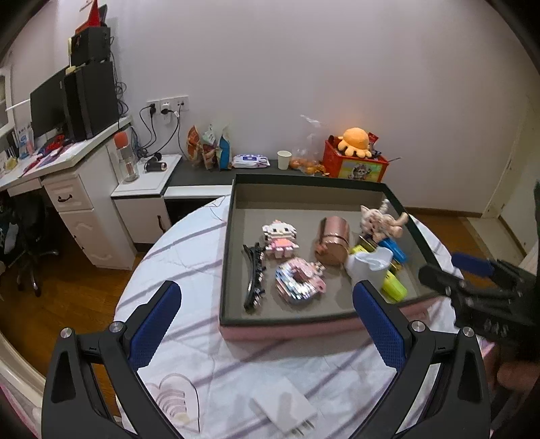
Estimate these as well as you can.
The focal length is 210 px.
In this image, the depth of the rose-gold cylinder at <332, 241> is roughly 0.249 m.
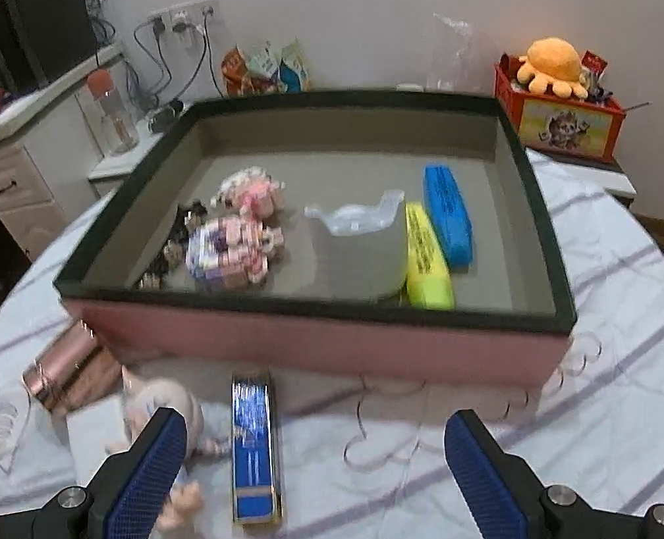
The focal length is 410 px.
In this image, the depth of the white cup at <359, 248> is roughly 0.212 m.
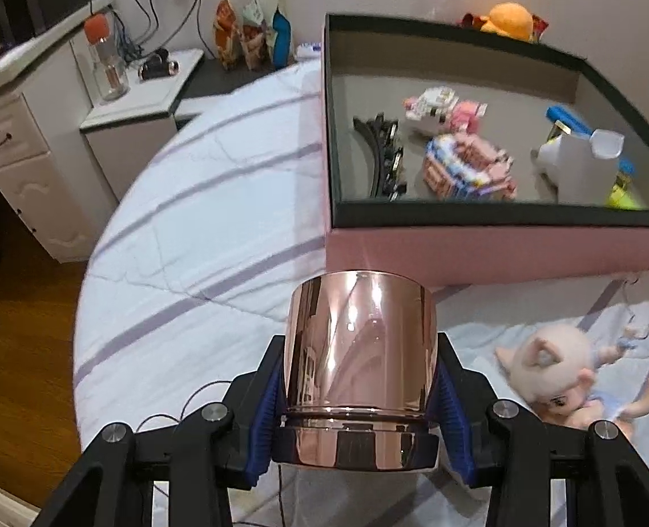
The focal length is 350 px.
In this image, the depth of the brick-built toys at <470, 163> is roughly 0.186 m.
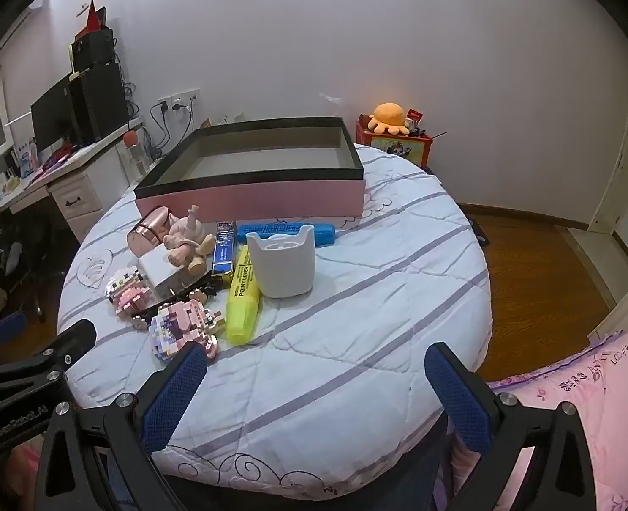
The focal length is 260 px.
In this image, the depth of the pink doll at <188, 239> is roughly 0.225 m.
